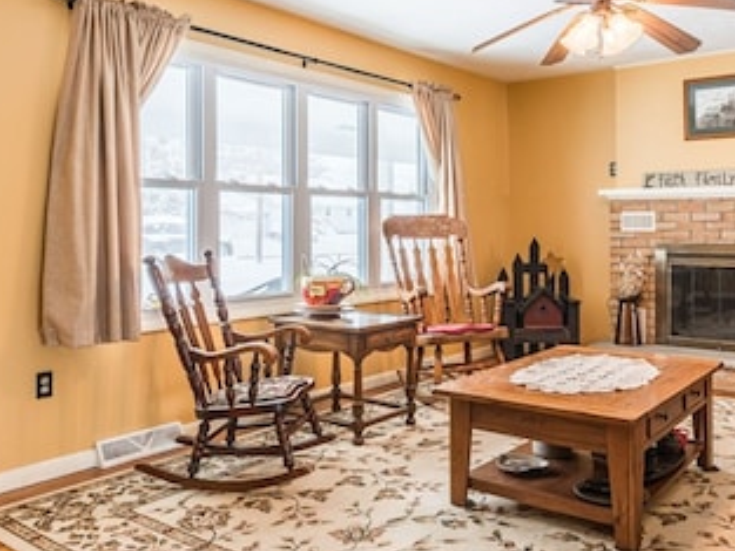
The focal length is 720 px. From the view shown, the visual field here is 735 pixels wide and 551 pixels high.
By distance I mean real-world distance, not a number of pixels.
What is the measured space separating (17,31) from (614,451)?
2.94 m

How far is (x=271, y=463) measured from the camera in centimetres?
337

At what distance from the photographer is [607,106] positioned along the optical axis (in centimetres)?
592

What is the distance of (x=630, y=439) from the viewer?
2281mm

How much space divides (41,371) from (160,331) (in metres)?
0.62

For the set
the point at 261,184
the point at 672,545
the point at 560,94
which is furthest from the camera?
the point at 560,94

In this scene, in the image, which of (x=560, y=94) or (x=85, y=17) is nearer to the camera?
(x=85, y=17)

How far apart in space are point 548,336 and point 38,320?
131 inches

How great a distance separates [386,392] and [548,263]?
2335mm

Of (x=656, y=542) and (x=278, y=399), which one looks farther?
(x=278, y=399)

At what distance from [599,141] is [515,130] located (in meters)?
0.82

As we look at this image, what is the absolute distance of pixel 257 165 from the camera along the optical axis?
4.35m

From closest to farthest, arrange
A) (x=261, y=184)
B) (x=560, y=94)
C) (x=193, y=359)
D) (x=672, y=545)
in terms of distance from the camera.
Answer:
(x=672, y=545) → (x=193, y=359) → (x=261, y=184) → (x=560, y=94)

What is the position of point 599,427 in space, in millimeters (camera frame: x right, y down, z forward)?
(784, 508, 2373)

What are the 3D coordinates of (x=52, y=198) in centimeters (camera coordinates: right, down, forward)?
(-136, -35, 322)

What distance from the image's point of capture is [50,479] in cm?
328

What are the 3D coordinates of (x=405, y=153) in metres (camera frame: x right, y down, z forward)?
(0.30, -0.95, 5.47)

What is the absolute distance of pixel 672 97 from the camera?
5.46m

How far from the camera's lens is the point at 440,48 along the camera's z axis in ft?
17.1

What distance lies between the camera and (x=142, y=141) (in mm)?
3689

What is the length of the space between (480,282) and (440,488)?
3453mm

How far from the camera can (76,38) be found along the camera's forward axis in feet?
10.7

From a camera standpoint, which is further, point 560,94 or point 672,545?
point 560,94
